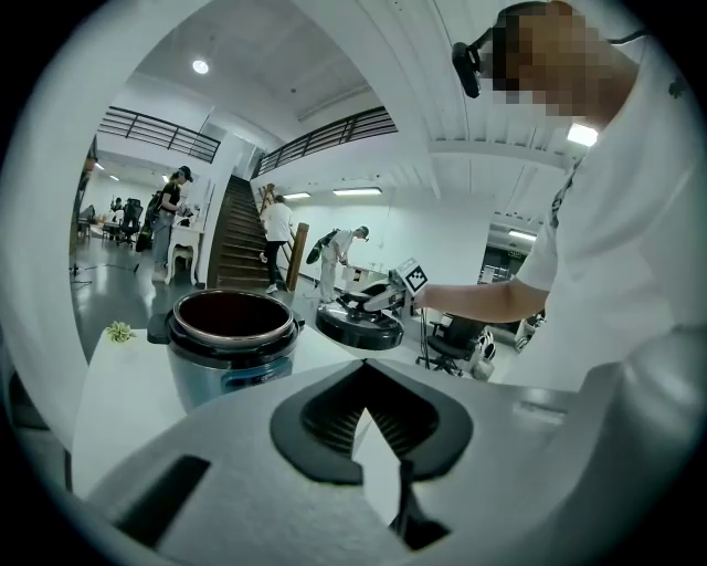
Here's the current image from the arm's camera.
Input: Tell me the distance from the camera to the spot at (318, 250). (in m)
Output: Approximately 2.84 meters.
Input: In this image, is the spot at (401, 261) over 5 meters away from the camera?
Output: No.
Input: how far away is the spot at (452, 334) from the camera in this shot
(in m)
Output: Approximately 2.09 meters.
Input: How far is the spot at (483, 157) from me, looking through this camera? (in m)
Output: Approximately 1.42 meters.
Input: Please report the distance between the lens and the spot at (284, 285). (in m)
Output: Approximately 2.98 meters.
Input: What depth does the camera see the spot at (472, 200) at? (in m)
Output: Approximately 2.54 meters.
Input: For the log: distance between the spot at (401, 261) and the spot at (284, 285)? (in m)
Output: Approximately 2.32 meters.
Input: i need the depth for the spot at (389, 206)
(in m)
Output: Approximately 3.41 meters.
